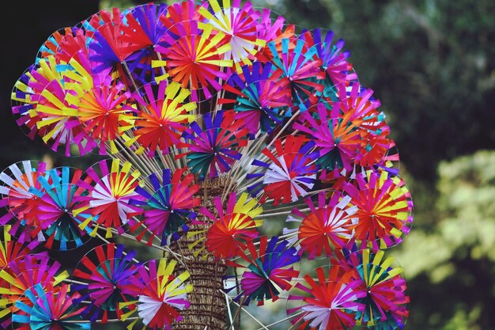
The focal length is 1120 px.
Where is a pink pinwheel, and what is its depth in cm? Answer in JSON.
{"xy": [380, 209], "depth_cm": 275.5}
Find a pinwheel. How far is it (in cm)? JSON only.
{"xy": [61, 209], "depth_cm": 269.6}
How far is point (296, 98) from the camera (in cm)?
275.3
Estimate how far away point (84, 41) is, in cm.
287.4
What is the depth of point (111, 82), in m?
2.792
